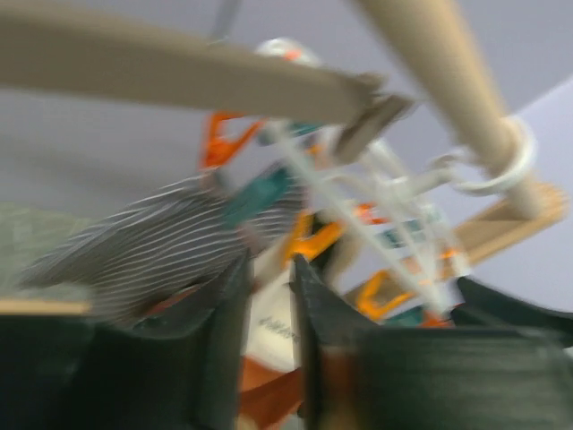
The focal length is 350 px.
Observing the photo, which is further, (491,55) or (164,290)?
(491,55)

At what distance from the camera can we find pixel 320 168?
211mm

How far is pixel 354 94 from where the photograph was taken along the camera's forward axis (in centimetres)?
18.4

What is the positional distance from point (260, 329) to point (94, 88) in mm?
268

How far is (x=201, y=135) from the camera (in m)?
0.541

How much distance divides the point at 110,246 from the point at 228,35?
0.292 m

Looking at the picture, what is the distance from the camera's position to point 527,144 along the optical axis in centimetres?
21.9

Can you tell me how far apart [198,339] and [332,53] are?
0.491 m

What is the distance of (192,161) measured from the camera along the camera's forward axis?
581mm

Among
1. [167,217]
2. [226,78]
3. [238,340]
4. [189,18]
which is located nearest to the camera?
[238,340]

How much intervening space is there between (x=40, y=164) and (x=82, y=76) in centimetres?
48.5

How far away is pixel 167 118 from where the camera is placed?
0.496 meters

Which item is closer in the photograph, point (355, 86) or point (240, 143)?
point (355, 86)

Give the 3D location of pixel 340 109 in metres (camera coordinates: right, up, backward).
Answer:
(0.030, 0.058, -0.188)

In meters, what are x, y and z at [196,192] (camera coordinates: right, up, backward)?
(-0.057, 0.016, -0.226)

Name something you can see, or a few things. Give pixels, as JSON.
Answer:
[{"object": "wooden hanger bar", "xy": [180, 63]}]

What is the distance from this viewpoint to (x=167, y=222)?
0.846ft

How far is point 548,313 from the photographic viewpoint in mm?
272
